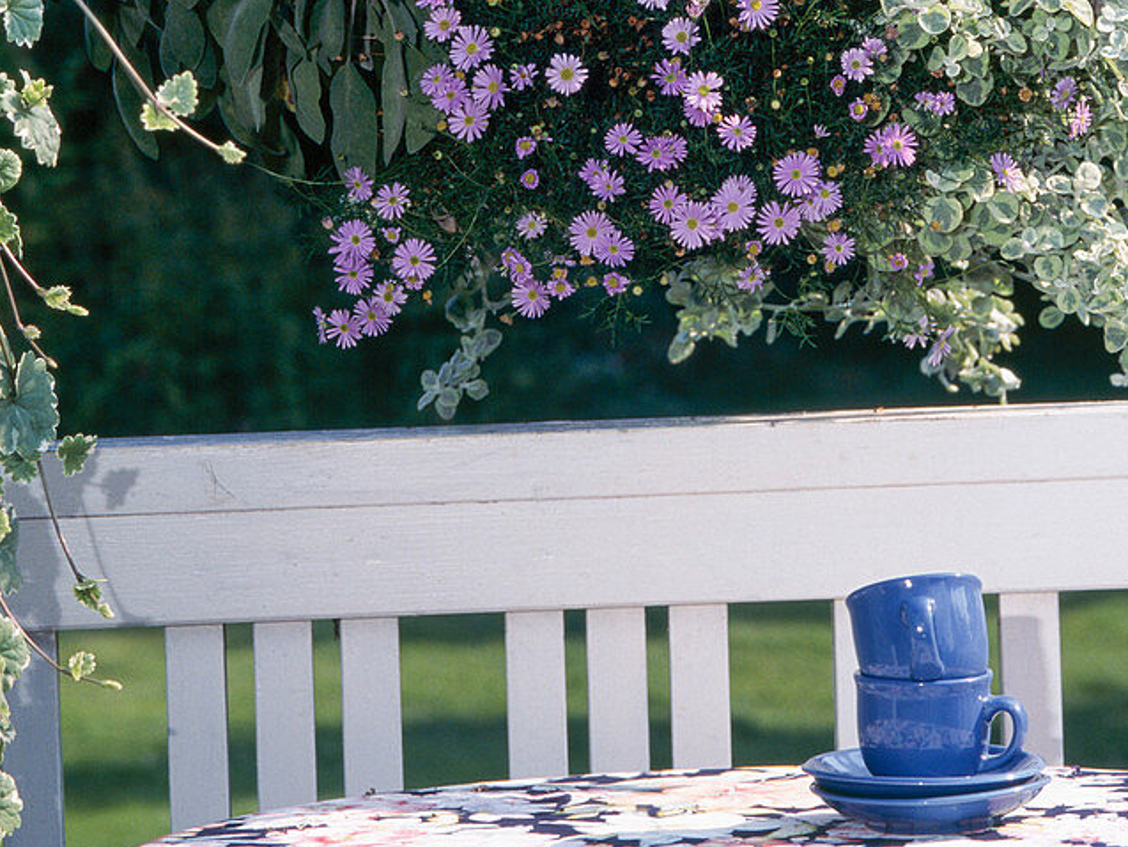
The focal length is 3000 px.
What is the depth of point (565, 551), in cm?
221.1
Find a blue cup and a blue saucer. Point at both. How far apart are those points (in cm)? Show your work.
Blue cup: at (935, 725), depth ~ 183.4 cm
Blue saucer: at (877, 787), depth ~ 182.4 cm
Offset in the image plane ~ 5.0 cm
Depth offset = 183.4 - 182.4 = 1.0 cm
Distance = sqrt(offset in the image plane**2 + depth offset**2) = sqrt(5.0**2 + 1.0**2) = 5.1 cm
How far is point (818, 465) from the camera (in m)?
2.241
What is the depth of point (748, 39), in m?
2.076
